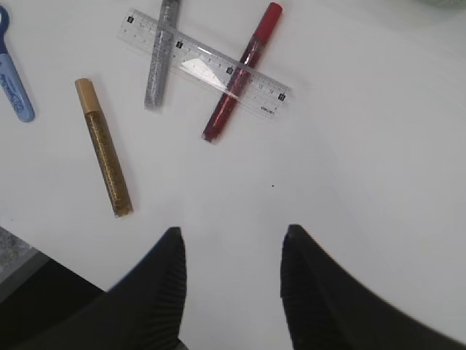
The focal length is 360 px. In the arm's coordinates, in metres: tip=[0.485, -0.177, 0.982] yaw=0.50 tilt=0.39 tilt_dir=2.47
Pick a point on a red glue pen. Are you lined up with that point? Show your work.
Red glue pen: at (251, 56)
Going straight down, the gripper lands at: (261, 174)
Error right in the picture ≈ -0.009 m
Error up in the picture ≈ 0.102 m
Picture right, in the arm's axes = (cos(yaw), sin(yaw)) = (cos(0.50), sin(0.50)) = (0.878, 0.479)
Picture up, in the arm's axes = (-sin(yaw), cos(yaw)) = (-0.479, 0.878)
Move = error right * picture right + error up * picture up = -0.009 * (0.878, 0.479) + 0.102 * (-0.479, 0.878) = (-0.057, 0.085) m
Goal = tip + move = (0.485, -0.177) + (-0.057, 0.085) = (0.428, -0.092) m
Length of the move = sqrt((-0.057)^2 + 0.085^2) = 0.102 m
Lined up (within 0.02 m)? 0.102 >= 0.02, so no
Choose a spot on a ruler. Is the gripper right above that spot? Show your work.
Ruler: at (264, 96)
Going straight down, the gripper lands at: (261, 174)
Error right in the picture ≈ 0.003 m
Error up in the picture ≈ 0.068 m
Picture right, in the arm's axes = (cos(yaw), sin(yaw)) = (cos(0.50), sin(0.50)) = (0.878, 0.479)
Picture up, in the arm's axes = (-sin(yaw), cos(yaw)) = (-0.479, 0.878)
Move = error right * picture right + error up * picture up = 0.003 * (0.878, 0.479) + 0.068 * (-0.479, 0.878) = (-0.030, 0.061) m
Goal = tip + move = (0.485, -0.177) + (-0.030, 0.061) = (0.455, -0.116) m
Length of the move = sqrt((-0.030)^2 + 0.061^2) = 0.068 m
Lined up (within 0.02 m)? 0.068 >= 0.02, so no
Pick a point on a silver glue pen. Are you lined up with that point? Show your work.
Silver glue pen: at (156, 98)
Going straight down, the gripper lands at: (261, 174)
Error right in the picture ≈ -0.093 m
Error up in the picture ≈ 0.067 m
Picture right, in the arm's axes = (cos(yaw), sin(yaw)) = (cos(0.50), sin(0.50)) = (0.878, 0.479)
Picture up, in the arm's axes = (-sin(yaw), cos(yaw)) = (-0.479, 0.878)
Move = error right * picture right + error up * picture up = -0.093 * (0.878, 0.479) + 0.067 * (-0.479, 0.878) = (-0.114, 0.014) m
Goal = tip + move = (0.485, -0.177) + (-0.114, 0.014) = (0.371, -0.163) m
Length of the move = sqrt((-0.114)^2 + 0.014^2) = 0.115 m
Lined up (within 0.02 m)? 0.115 >= 0.02, so no
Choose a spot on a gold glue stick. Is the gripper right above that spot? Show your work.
Gold glue stick: at (100, 138)
Going straight down, the gripper lands at: (261, 174)
Error right in the picture ≈ -0.144 m
Error up in the picture ≈ 0.032 m
Picture right, in the arm's axes = (cos(yaw), sin(yaw)) = (cos(0.50), sin(0.50)) = (0.878, 0.479)
Picture up, in the arm's axes = (-sin(yaw), cos(yaw)) = (-0.479, 0.878)
Move = error right * picture right + error up * picture up = -0.144 * (0.878, 0.479) + 0.032 * (-0.479, 0.878) = (-0.142, -0.041) m
Goal = tip + move = (0.485, -0.177) + (-0.142, -0.041) = (0.343, -0.218) m
Length of the move = sqrt((-0.142)^2 + (-0.041)^2) = 0.148 m
Lined up (within 0.02 m)? 0.148 >= 0.02, so no
